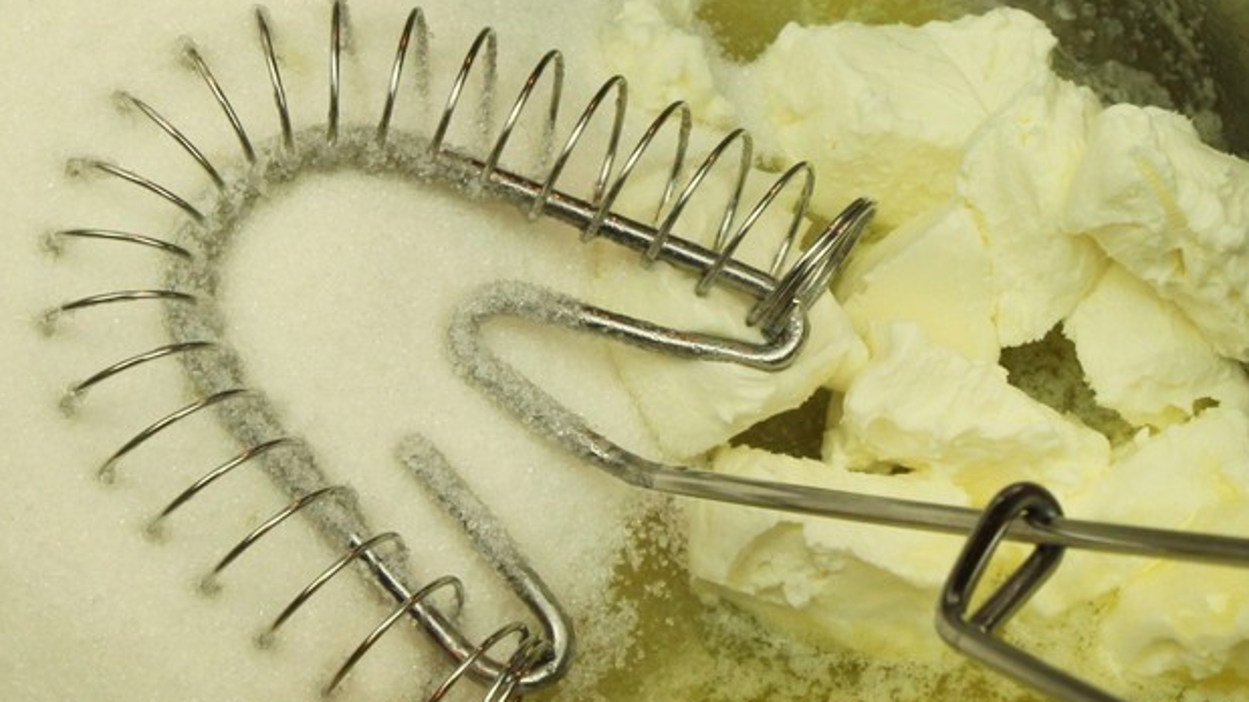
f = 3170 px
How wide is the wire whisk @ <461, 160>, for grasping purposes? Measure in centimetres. 7.2 centimetres
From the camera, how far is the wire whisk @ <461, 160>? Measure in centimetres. 32.0 centimetres
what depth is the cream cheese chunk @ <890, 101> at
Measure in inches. 12.8 inches
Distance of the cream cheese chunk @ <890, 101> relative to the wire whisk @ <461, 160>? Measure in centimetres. 4.5 centimetres
